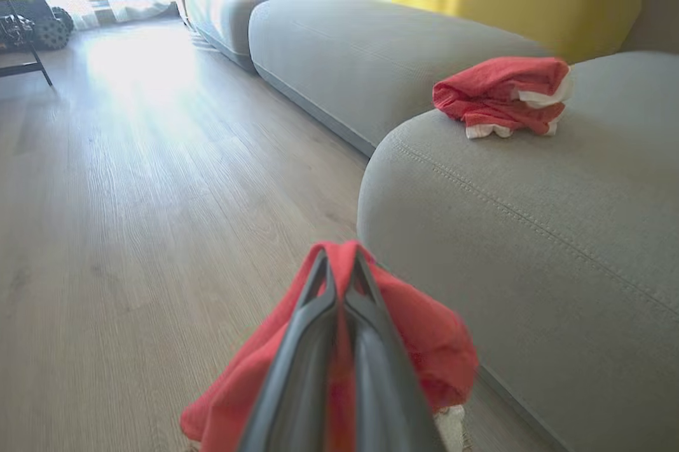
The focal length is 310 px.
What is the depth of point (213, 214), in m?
0.85
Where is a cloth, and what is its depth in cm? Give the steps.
Position in the image: (505, 96)
Edge pixels: (433, 99), (570, 94)
Size in pixels = sqrt((570 - 433)^2 + (99 - 94)^2) = 137 px
True size: about 17.7 cm
Depth = focal length * true size / size in pixels = 310 * 17.7 / 137 = 40.1 cm
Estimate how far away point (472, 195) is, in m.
0.39
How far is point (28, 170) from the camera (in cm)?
100.8
